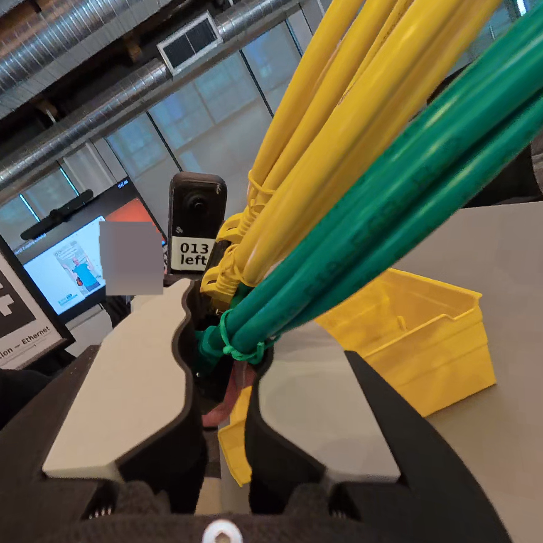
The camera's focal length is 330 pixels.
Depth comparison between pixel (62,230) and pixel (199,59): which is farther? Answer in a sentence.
Of pixel (62,230) and pixel (199,59), the more remote from the camera is pixel (199,59).
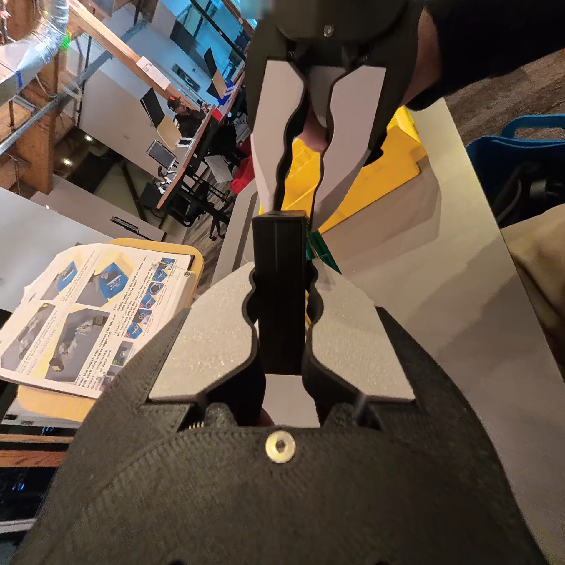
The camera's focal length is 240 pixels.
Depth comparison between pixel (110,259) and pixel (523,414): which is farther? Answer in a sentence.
Of pixel (110,259) and pixel (523,414), the more remote from the camera is pixel (110,259).
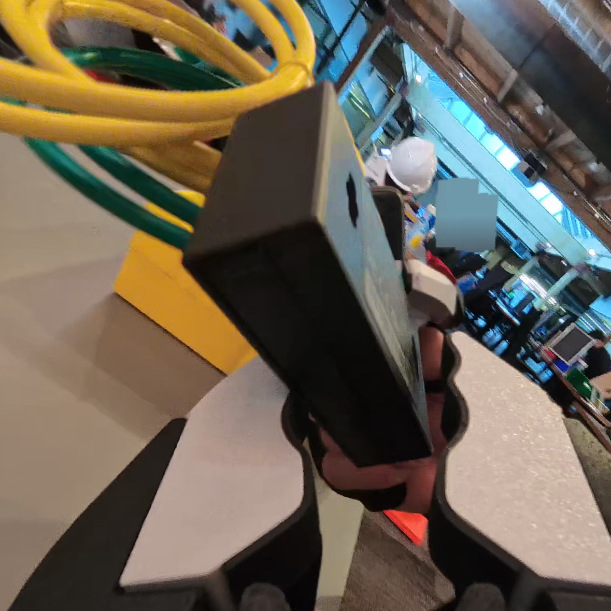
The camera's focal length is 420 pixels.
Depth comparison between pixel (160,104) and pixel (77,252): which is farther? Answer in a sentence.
Of pixel (160,104) and pixel (77,252), the more remote from the camera is pixel (77,252).
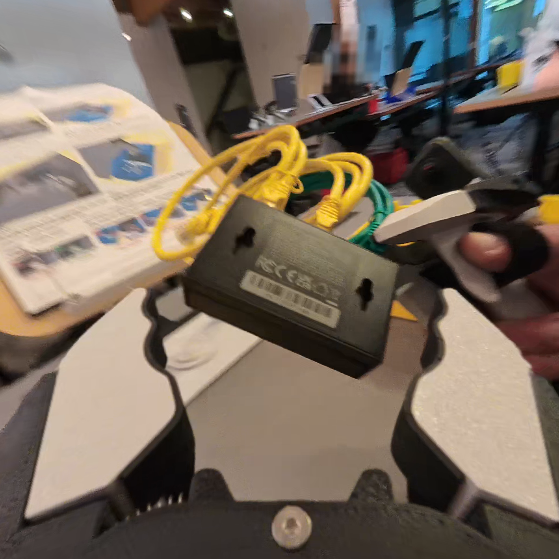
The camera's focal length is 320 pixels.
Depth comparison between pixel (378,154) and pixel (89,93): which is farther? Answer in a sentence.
Of pixel (378,154) and pixel (89,93), the more remote from the camera is pixel (378,154).
